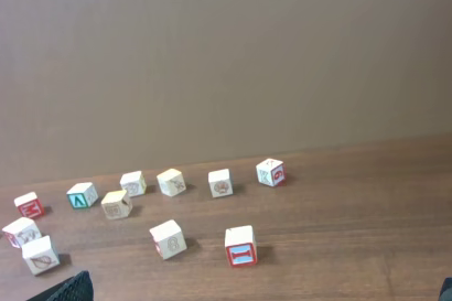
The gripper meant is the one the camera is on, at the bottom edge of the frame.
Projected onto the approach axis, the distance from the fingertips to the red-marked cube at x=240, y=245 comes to 233 mm.
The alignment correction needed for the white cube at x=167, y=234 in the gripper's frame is 115 mm left and 173 mm down.
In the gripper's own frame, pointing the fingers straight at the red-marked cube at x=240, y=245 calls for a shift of 27 mm left and 162 mm down.
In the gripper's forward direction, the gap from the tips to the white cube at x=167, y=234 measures 267 mm.
